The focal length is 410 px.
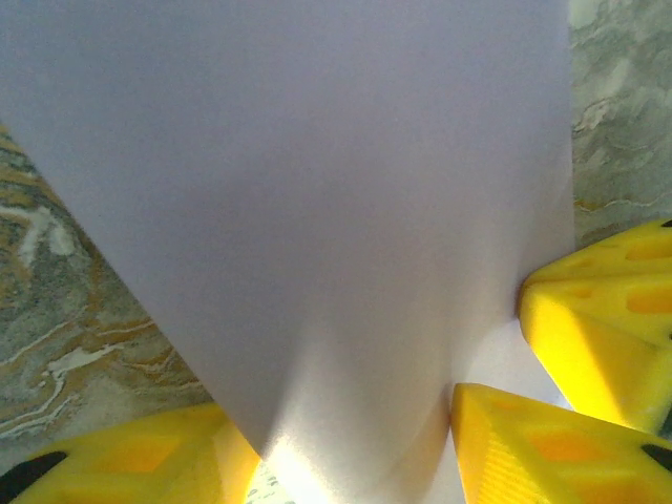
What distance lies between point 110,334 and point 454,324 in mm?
69

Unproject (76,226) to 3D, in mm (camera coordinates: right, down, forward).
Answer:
(-40, -4, 62)

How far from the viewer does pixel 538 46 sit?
0.077 meters

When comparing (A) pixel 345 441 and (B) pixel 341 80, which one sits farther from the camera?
(A) pixel 345 441

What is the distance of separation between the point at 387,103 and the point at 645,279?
0.216 feet

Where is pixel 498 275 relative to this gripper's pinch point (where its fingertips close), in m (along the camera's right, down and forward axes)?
(0.036, -0.030, 0.004)

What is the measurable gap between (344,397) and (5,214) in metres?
0.063

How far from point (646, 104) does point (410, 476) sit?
10.5cm

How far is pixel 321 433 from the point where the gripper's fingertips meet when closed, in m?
0.013

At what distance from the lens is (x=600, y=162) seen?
0.098 meters

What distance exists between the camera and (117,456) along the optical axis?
0.222ft

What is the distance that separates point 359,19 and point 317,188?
0.025 m

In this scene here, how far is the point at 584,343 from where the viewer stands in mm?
84

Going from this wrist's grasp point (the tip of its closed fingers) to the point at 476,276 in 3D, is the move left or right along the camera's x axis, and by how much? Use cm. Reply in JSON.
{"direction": "right", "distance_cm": 2.9}

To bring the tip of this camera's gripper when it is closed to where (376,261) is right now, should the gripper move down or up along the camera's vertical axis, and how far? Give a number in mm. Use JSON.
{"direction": "up", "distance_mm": 33}

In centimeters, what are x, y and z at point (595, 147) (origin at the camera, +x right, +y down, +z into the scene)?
(6.0, -2.5, 9.6)

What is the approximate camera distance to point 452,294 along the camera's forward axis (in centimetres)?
8.9

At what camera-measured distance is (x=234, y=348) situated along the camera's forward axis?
0.067 meters

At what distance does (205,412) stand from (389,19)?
0.244 ft

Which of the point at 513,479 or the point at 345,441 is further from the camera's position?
the point at 345,441

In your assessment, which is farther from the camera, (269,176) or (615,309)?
(615,309)

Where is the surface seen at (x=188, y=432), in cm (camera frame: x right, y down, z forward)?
(-2.6, 3.1, 7.0)

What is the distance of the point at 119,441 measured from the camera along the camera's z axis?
6.9 centimetres

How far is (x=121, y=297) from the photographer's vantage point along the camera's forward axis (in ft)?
0.225

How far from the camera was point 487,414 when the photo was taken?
0.242 ft
